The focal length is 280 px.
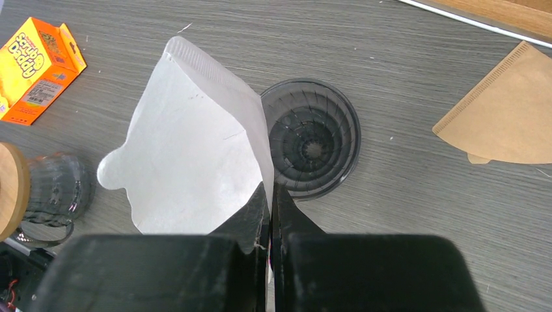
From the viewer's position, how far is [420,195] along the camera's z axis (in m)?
0.28

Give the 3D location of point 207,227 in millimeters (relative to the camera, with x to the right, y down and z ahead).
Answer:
(-36, 36, 145)

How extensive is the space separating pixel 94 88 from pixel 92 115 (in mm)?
43

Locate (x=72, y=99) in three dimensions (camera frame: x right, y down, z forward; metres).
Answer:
(-0.327, -0.091, 0.445)

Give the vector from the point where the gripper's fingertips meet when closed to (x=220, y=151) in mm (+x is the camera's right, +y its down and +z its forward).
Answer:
(-24, -20, -15)

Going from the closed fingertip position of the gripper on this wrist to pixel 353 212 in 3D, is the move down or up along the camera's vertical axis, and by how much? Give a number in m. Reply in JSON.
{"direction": "down", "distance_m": 0.042}

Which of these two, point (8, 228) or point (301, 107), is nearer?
point (301, 107)

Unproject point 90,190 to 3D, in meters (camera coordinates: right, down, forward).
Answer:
(-0.275, 0.049, 0.410)

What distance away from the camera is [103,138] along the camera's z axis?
1.364 feet

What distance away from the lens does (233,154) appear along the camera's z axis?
13.4 centimetres

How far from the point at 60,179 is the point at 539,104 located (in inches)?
21.48

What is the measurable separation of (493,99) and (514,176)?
74 mm

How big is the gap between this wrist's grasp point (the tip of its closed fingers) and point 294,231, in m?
0.07

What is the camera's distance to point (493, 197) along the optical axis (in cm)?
25.9

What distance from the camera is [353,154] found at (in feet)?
0.73

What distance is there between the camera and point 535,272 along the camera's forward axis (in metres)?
0.24

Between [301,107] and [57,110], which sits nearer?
[301,107]

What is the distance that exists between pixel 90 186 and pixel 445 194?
46.0cm

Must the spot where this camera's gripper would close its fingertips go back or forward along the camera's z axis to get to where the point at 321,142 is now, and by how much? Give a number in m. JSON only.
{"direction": "forward", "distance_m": 0.149}

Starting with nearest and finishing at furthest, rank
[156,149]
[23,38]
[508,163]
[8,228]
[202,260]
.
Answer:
[202,260]
[156,149]
[508,163]
[8,228]
[23,38]

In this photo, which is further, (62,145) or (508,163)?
(62,145)

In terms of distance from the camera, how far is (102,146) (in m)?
0.41

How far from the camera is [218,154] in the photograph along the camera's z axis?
0.14 metres

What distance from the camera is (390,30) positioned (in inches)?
11.91

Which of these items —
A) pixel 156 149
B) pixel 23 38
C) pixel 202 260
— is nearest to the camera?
pixel 202 260

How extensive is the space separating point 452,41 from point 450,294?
1.068 feet
